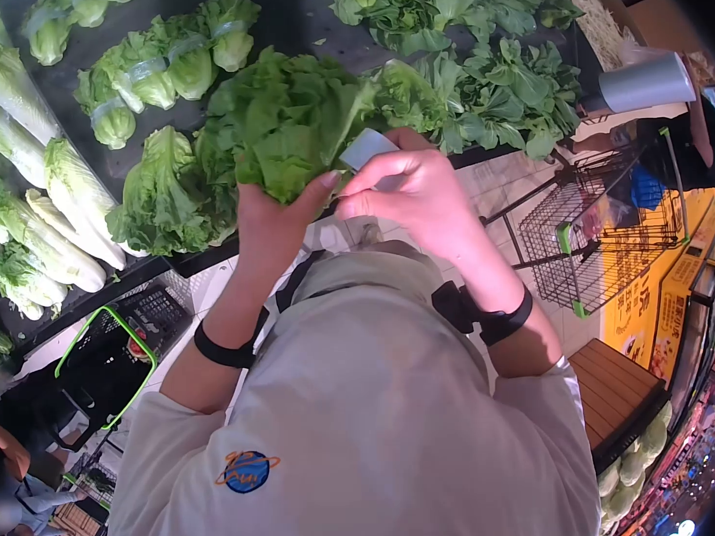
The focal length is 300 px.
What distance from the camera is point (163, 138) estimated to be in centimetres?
39.8

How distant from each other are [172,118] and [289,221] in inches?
15.68

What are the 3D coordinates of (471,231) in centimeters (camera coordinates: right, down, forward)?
(9.2, -3.0, 22.8)

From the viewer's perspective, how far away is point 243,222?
10.93 inches

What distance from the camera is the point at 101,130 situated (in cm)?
35.3

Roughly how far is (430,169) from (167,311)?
1.488 metres

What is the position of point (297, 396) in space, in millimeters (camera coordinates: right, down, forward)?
(-54, 120, 257)

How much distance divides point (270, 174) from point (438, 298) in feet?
0.717

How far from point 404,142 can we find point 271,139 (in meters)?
0.119

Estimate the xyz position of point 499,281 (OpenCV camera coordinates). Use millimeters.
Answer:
(125, 10, 242)

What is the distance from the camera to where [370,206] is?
0.250m

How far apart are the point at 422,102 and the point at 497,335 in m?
0.385

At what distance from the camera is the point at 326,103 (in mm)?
231

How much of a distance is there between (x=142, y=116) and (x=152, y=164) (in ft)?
0.531

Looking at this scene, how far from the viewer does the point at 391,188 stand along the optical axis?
25.2cm

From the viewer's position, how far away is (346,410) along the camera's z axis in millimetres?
234

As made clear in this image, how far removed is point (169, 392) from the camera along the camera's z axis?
28.6 centimetres

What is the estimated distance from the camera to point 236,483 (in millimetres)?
161
